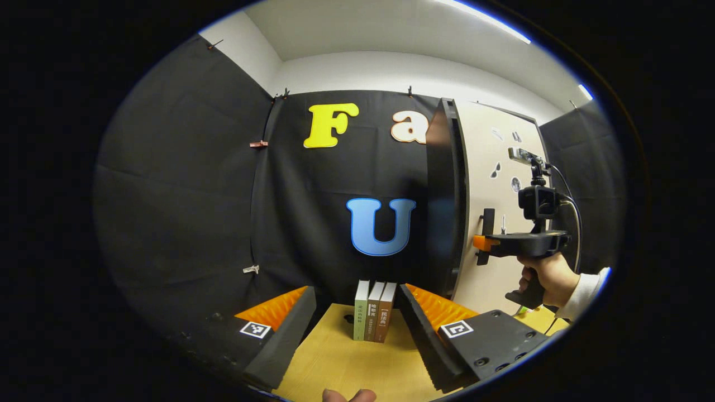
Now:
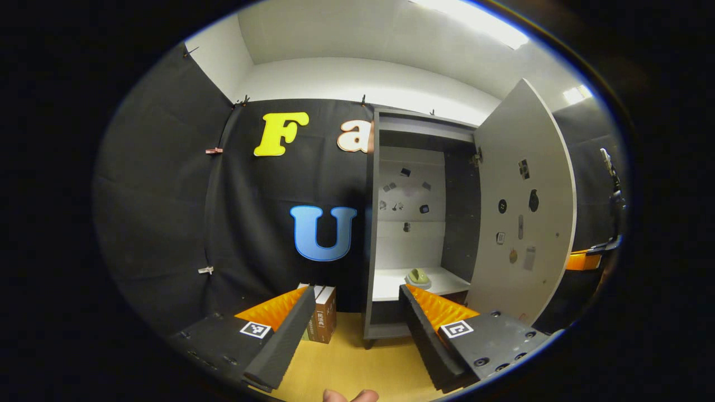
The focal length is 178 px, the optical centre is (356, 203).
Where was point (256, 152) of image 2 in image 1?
[306, 143]
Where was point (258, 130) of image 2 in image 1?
[305, 121]
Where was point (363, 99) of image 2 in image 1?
[409, 90]
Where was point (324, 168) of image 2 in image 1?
[380, 159]
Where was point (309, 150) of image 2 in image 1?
[363, 141]
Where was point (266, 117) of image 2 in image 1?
[312, 109]
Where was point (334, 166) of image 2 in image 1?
[390, 157]
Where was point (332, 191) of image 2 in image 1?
[389, 183]
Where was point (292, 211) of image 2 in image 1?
[349, 204]
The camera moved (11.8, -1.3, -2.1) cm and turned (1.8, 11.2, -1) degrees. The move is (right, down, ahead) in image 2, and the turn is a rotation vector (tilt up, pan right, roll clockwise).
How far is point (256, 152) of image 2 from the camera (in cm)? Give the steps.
In image 1: (306, 143)
Lens distortion: too large to triangulate
Depth ≈ 79.7 cm
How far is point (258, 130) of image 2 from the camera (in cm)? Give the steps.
In image 1: (305, 121)
Lens distortion: too large to triangulate
Depth ≈ 80.7 cm
